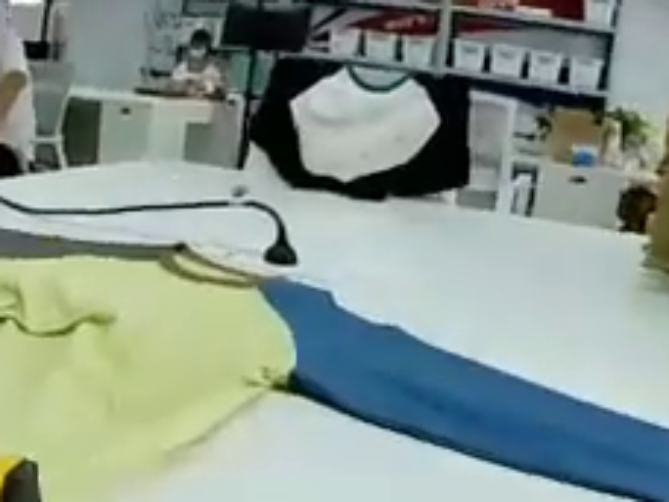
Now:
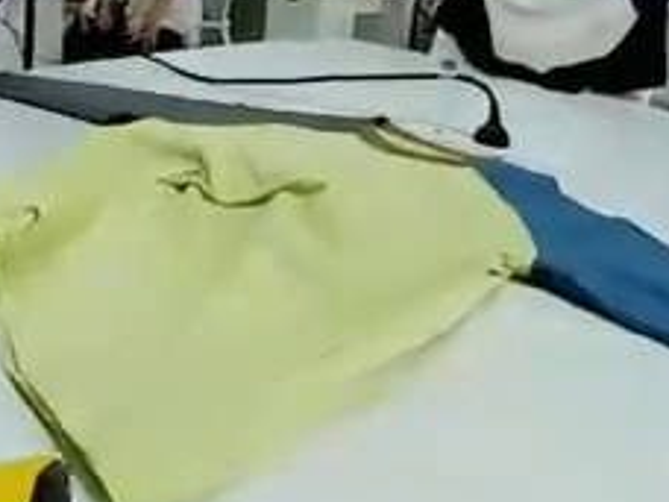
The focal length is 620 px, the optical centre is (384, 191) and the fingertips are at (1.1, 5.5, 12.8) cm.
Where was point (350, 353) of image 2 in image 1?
[129, 455]
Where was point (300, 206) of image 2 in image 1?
[98, 335]
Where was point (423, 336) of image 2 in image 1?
[188, 444]
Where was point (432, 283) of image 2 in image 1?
[203, 395]
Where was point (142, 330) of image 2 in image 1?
out of view
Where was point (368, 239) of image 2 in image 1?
[154, 359]
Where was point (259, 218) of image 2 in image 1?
[64, 346]
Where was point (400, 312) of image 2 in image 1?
[173, 423]
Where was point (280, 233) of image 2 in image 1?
[80, 358]
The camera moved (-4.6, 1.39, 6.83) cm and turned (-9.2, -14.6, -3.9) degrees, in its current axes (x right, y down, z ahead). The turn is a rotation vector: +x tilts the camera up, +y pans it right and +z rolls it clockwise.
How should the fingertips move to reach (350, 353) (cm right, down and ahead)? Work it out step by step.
Match in image 1: (129, 455)
Lens distortion: too large to triangulate
Estimated depth: about 23.7 cm
Right of the camera: about -1.3 cm
Down from the camera: about 6.4 cm
Offset = (right, down, depth) - fingertips = (-1.3, 6.4, 23.7) - (1.1, 5.5, 12.8) = (-2.4, 0.9, 10.9) cm
Would the fingertips close on that exact spot? no
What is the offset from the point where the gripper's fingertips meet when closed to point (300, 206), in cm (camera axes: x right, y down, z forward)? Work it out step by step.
Match in image 1: (98, 335)
Lens distortion: too large to triangulate
Estimated depth: about 36.0 cm
Right of the camera = (x - centre x) * depth / focal length = (300 - 384) * 36.0 / 620 = -4.9 cm
Down from the camera = (y - centre y) * depth / focal length = (206 - 191) * 36.0 / 620 = 0.9 cm
Offset = (right, down, depth) - fingertips = (-4.9, 0.9, 36.0) - (1.1, 5.5, 12.8) = (-6.0, -4.6, 23.2) cm
Would the fingertips close on that exact spot? no
